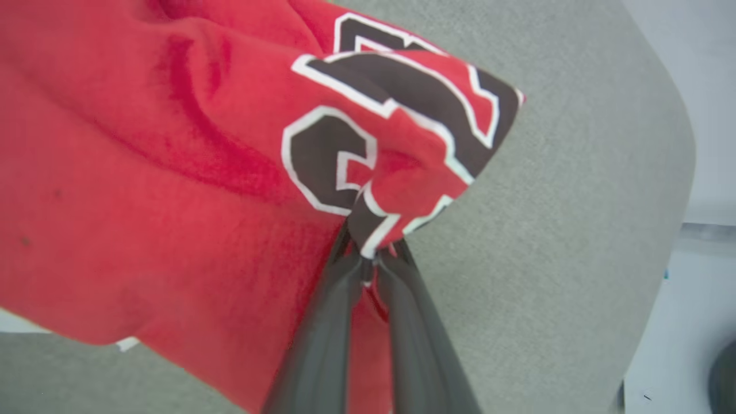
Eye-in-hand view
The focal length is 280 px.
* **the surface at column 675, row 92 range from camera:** 27.4 cm
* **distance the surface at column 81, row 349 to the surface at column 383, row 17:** 21.3 cm
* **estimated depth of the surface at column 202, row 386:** 13.3 cm
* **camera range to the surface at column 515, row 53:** 17.9 cm
